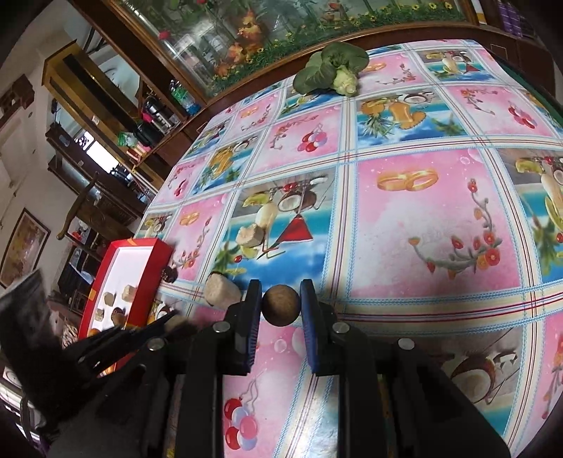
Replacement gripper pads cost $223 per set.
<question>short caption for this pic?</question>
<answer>Gripper over a patterned tablecloth</answer>
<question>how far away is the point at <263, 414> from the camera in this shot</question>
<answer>11 cm</answer>
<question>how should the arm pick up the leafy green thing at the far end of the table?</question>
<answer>Grip it gently by the thick pale base so the leaves don't tear.</answer>
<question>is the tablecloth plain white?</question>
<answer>No, it has a colorful printed pattern.</answer>
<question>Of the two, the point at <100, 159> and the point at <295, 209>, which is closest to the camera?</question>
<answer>the point at <295, 209></answer>
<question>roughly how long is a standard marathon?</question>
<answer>A marathon is about 42.2 km long.</answer>
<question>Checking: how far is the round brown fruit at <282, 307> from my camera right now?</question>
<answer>11 cm</answer>
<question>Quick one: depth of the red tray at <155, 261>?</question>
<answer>26 cm</answer>
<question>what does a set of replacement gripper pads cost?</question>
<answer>A set costs $223.</answer>
